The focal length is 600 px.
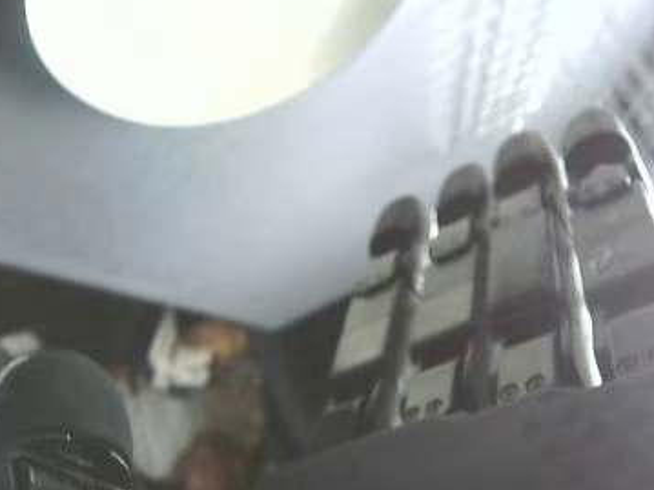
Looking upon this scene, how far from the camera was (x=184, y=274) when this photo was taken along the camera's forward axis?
2.117 feet

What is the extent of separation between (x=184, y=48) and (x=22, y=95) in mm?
84

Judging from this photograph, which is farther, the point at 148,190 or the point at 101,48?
the point at 148,190

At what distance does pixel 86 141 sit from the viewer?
1.279 feet

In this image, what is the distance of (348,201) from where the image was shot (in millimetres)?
659

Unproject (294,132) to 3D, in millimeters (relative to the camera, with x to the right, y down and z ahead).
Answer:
(-24, -85, 480)

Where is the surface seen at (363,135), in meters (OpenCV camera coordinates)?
(0.032, -0.094, 0.534)

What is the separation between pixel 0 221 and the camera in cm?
42.5

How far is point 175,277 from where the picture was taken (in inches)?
25.32

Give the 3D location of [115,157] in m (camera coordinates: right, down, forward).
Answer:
(-0.134, -0.054, 0.418)

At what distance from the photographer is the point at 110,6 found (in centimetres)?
30.8

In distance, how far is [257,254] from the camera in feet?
2.23

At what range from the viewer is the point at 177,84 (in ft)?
1.14

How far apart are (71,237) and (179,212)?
0.269 feet

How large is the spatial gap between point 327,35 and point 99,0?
12.0 centimetres

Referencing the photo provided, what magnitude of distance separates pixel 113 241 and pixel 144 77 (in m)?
0.22

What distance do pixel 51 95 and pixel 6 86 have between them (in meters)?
0.02

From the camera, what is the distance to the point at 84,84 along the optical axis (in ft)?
1.00

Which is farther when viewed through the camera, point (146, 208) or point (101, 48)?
point (146, 208)

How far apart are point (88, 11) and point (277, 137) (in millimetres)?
193
